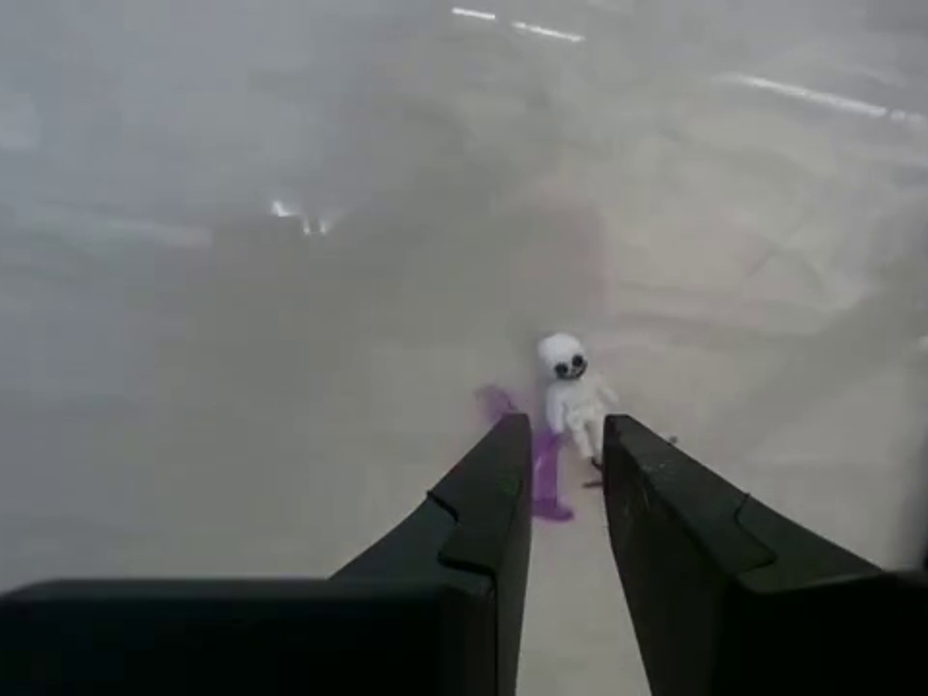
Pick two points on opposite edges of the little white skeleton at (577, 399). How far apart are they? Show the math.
True span ≈ 2.0 cm
Edges: (547, 421), (604, 381)
Span in the image = √((604 − 547)² + (421 − 381)²) = 70 px
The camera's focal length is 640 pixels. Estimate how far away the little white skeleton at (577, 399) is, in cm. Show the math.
Depth = focal length × true span ÷ span in the image = 640 × 2.0 ÷ 70 = 18.3 cm
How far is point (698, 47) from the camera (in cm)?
16.6
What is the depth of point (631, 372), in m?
0.19
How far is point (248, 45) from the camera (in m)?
0.15
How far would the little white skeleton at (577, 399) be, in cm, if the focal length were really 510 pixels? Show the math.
Depth = focal length × true span ÷ span in the image = 510 × 2.0 ÷ 70 = 14.6 cm
